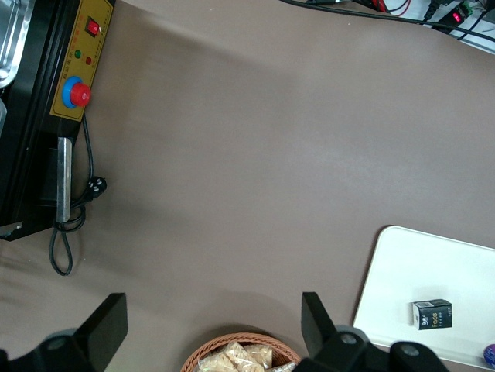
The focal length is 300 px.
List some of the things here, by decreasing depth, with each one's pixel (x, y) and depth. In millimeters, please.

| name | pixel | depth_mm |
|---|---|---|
| white tray | [407, 266] | 629 |
| small black box | [437, 313] | 598 |
| brown wicker basket | [282, 354] | 596 |
| black machine | [50, 52] | 431 |
| black machine | [331, 348] | 92 |

